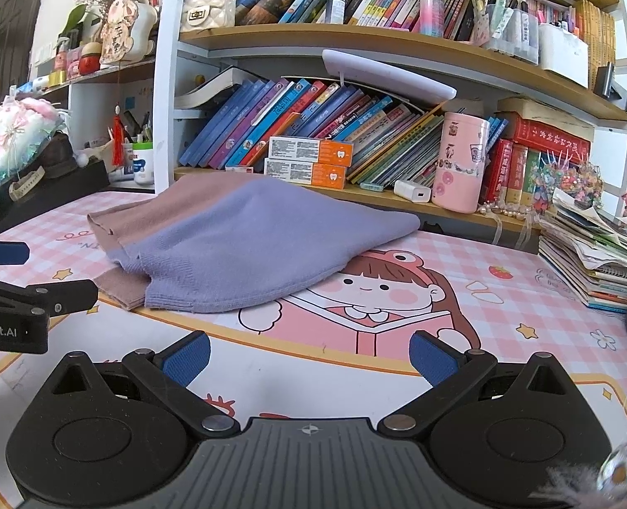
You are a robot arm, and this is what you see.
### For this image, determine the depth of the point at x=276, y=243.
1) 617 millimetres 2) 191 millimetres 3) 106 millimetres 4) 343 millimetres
4) 343 millimetres

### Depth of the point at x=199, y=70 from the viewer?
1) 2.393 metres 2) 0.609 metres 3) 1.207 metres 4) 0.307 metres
2) 0.609 metres

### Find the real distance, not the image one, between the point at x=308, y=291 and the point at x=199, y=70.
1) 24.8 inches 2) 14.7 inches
1) 24.8 inches

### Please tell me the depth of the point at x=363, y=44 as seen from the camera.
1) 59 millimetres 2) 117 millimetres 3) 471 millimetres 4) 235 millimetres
3) 471 millimetres

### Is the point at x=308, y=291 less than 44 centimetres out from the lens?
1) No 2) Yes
2) Yes

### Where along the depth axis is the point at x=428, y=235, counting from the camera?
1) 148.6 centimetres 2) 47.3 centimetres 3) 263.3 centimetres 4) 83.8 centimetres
2) 47.3 centimetres

